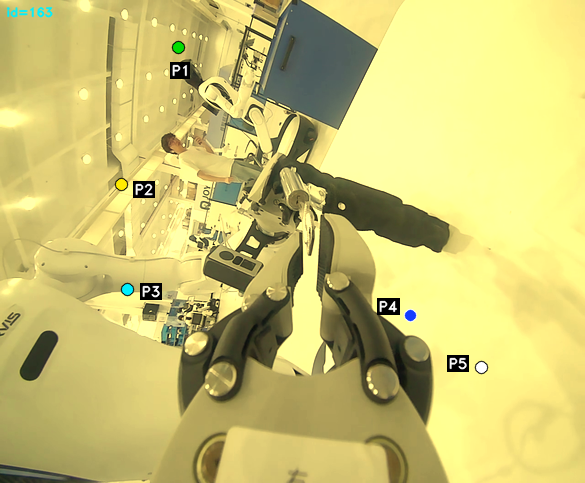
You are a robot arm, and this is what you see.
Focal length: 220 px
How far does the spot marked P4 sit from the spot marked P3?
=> Roughly 59.8 cm
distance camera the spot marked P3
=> Roughly 51.0 cm
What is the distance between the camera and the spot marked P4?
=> Roughly 32.0 cm
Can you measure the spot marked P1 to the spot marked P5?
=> Roughly 771.0 cm
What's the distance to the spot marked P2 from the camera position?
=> Roughly 496.4 cm
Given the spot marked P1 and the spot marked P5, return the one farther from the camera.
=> The spot marked P1
